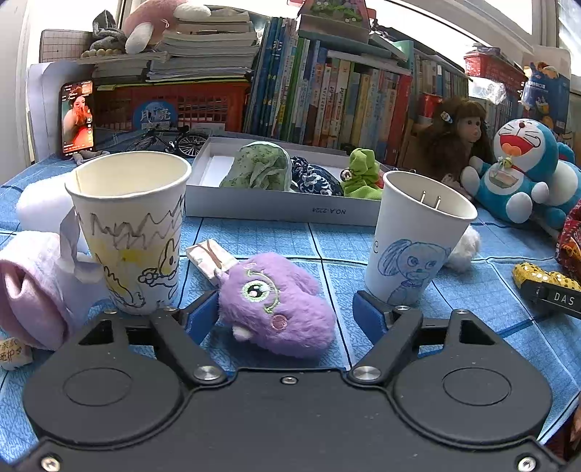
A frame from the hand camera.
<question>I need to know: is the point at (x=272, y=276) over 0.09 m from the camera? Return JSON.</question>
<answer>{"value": true}</answer>
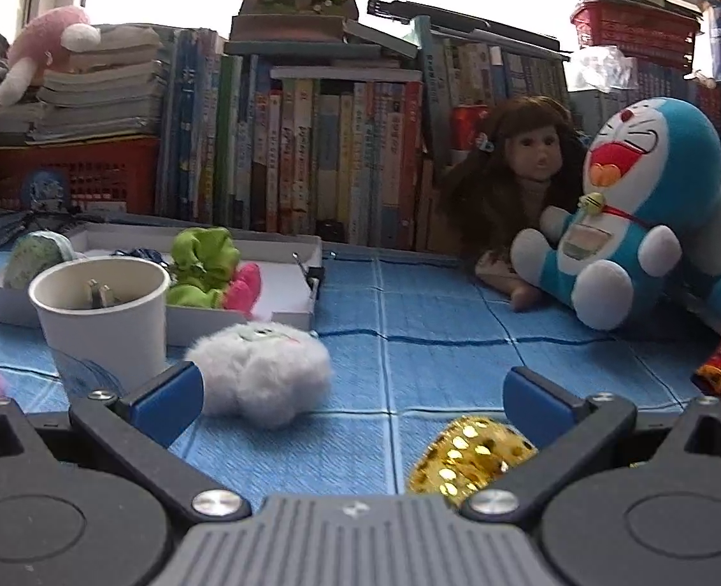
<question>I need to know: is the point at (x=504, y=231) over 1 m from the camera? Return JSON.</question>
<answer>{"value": false}</answer>
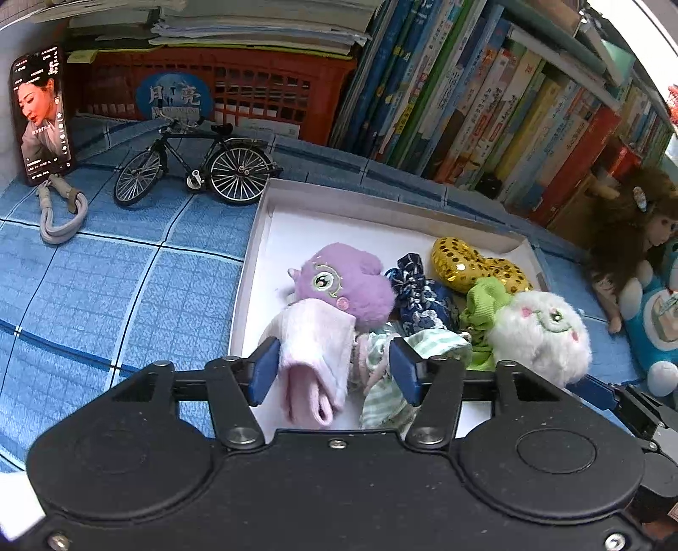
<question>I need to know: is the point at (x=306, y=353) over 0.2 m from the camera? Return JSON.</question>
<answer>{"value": false}</answer>
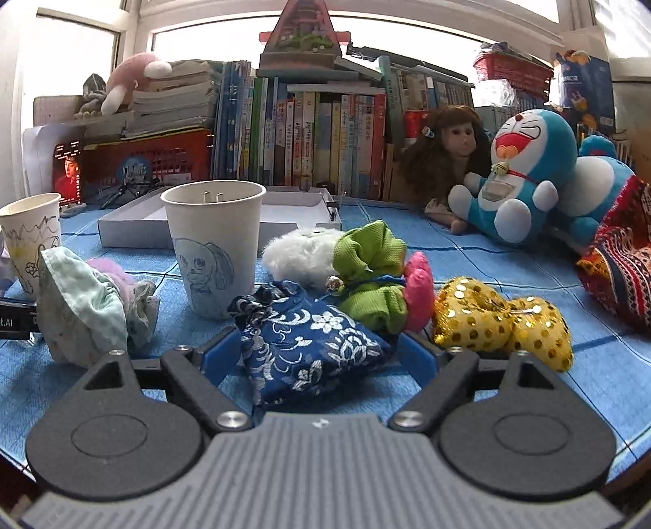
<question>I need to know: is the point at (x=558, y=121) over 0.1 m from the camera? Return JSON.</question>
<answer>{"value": true}</answer>
